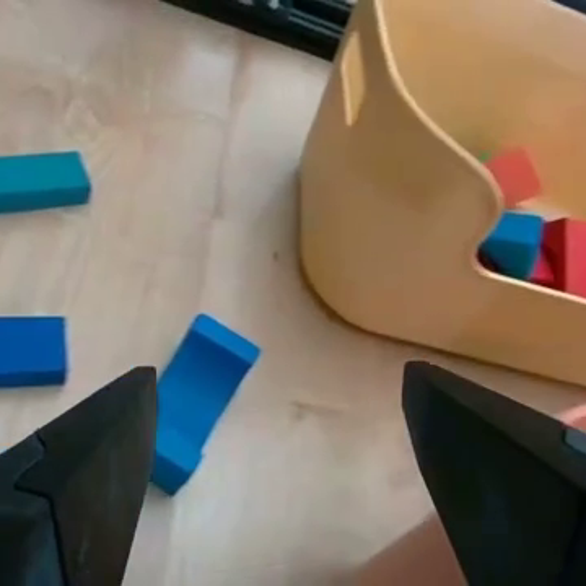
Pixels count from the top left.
(1) Quick one: in the hand's frame, is the blue block near (199, 399) up or down from the tool line, and how far?
Solution: 5.8 centimetres down
(2) My fingers vs the blue block near (199, 399): how far apart, left to right?
Solution: 2.1 centimetres to the left
(3) Give me the depth of the blue block near (199, 399).
Solution: 21.1 centimetres
